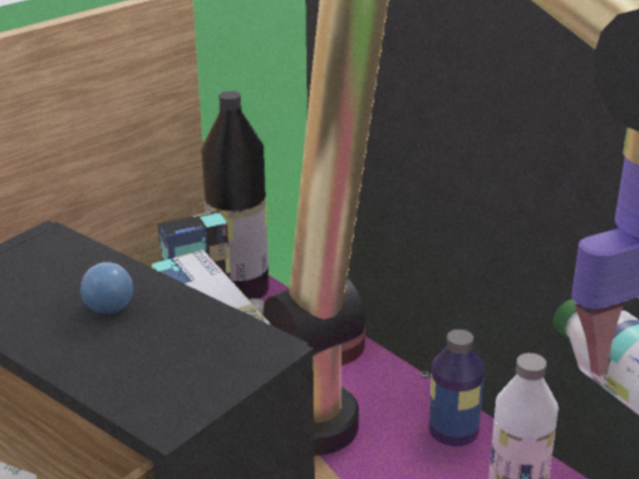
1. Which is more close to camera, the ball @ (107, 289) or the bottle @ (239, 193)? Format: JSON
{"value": "ball"}
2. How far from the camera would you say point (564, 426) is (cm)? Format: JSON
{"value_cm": 148.2}
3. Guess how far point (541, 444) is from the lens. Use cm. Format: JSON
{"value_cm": 113.7}
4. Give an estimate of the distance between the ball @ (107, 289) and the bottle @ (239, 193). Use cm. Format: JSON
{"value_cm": 61.5}
